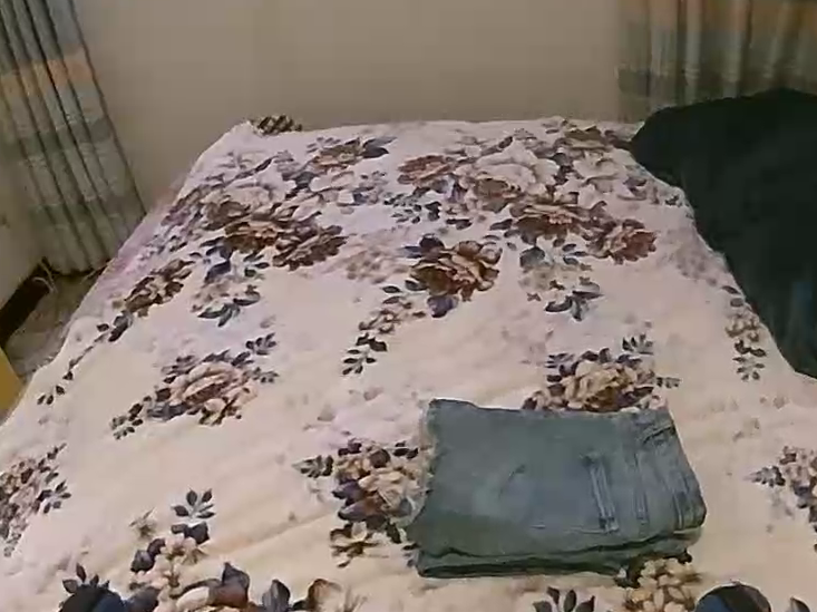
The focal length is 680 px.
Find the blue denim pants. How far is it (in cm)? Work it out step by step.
Position in the image: (553, 486)
Opposite edges: (426, 489), (700, 489)
Apparent size = 700 - 426 = 274 px
Actual size ≈ 30.8 cm
Distance = focal length · actual size / apparent size = 680 · 30.8 / 274 = 76.4 cm
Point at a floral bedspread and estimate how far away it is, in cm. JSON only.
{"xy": [290, 347], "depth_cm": 107.2}
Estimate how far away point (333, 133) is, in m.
1.685
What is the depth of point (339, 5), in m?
1.670
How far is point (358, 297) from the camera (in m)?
1.151
